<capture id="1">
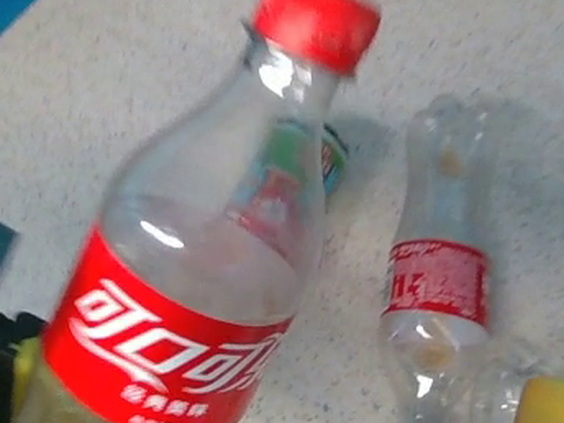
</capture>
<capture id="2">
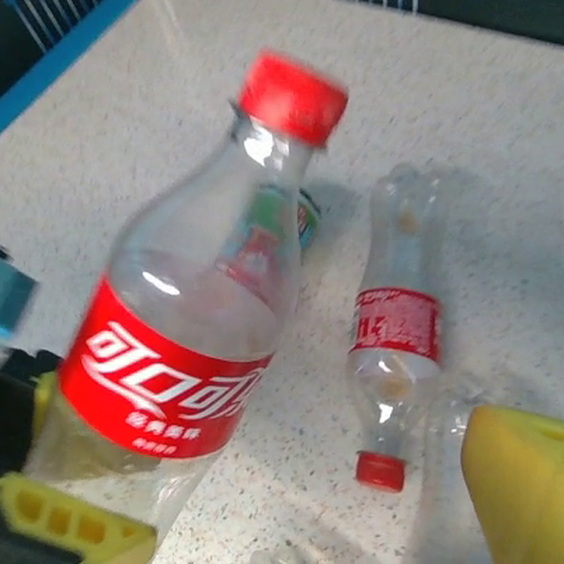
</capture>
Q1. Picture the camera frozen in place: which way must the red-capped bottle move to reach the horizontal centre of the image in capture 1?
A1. right

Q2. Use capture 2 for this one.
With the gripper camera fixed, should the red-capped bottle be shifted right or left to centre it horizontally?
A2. right

